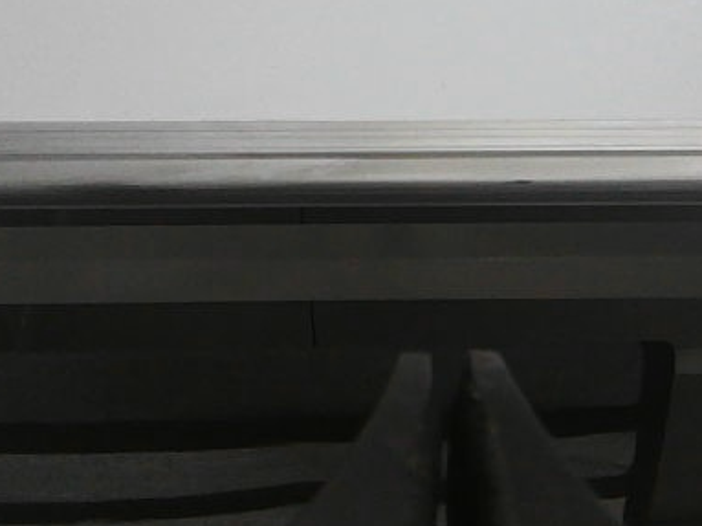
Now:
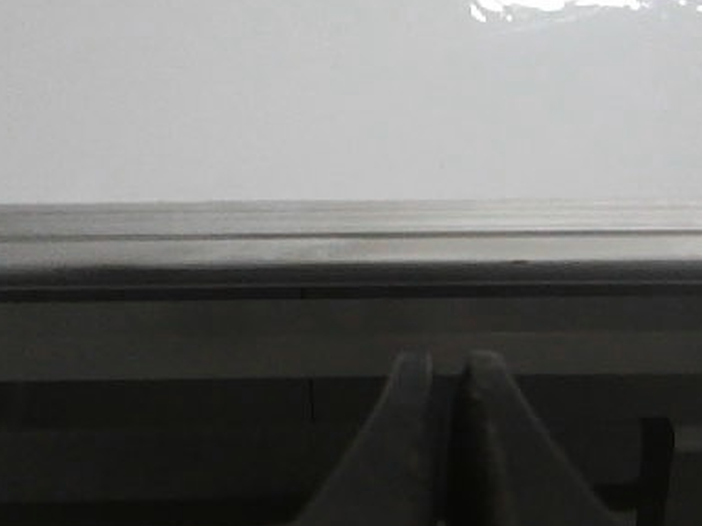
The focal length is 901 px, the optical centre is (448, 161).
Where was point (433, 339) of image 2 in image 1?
[435, 261]
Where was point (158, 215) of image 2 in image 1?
[155, 133]
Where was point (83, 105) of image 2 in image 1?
[76, 20]
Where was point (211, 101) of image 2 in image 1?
[207, 18]
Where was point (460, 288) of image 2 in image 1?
[463, 209]
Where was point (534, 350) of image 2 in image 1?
[536, 273]
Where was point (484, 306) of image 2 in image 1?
[487, 228]
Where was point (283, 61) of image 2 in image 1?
out of view
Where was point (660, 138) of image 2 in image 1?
[669, 57]
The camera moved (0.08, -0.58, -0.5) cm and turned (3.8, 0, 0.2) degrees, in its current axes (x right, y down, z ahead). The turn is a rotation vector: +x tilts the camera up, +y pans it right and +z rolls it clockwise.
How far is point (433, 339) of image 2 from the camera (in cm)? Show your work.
Same point in image 1: (435, 261)
Lens distortion: small
Without the rotation = (435, 261) rotated by (-3.8, 0, -0.2) degrees = (435, 322)
Shift in y = 322 - 339 = -17 px
Pixels from centre = 322 - 161 = 161 px
Depth = (focal length * move down - pixels from centre * move ahead) / shift = (901 * (-0.58) - 161 * (-0.5)) / (-17) = (-522.58 - (-80.5)) / (-17) = -442.08 / (-17) = 26.0 cm
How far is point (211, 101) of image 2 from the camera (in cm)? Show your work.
Same point in image 1: (207, 18)
Lens distortion: small
Without the rotation = (207, 18) rotated by (-3.8, 0, -0.2) degrees = (209, 80)
Shift in y = 80 - 101 = -21 px
Pixels from centre = 80 - 161 = -81 px
Depth = (focal length * move down - pixels from centre * move ahead) / shift = (901 * (-0.58) - (-81) * (-0.5)) / (-21) = (-522.58 - 40.5) / (-21) = -563.08 / (-21) = 26.8 cm
